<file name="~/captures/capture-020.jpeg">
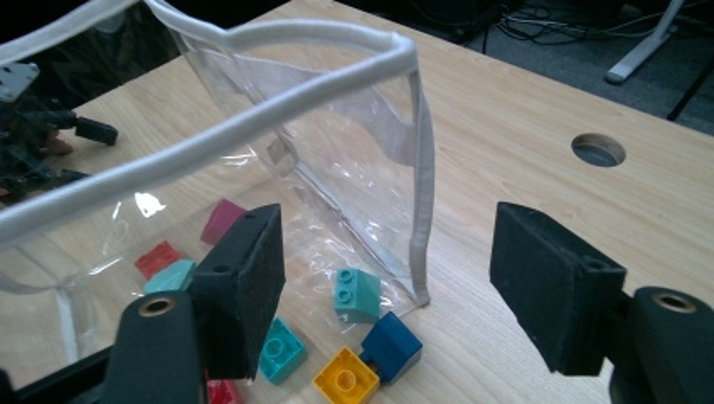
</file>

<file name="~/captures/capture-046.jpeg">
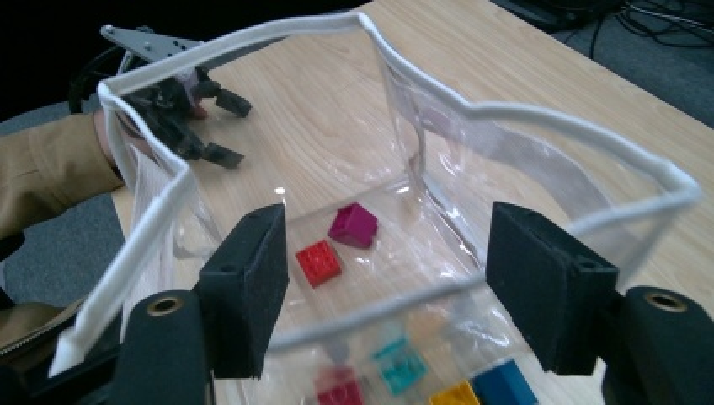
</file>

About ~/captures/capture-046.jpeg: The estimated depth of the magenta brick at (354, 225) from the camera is 33.7 centimetres.
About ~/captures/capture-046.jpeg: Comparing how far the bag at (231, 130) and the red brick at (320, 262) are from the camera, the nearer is the red brick.
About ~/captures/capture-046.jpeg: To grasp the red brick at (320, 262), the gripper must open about 3.1 centimetres.
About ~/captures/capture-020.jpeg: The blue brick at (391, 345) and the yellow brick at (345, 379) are 3.7 centimetres apart.
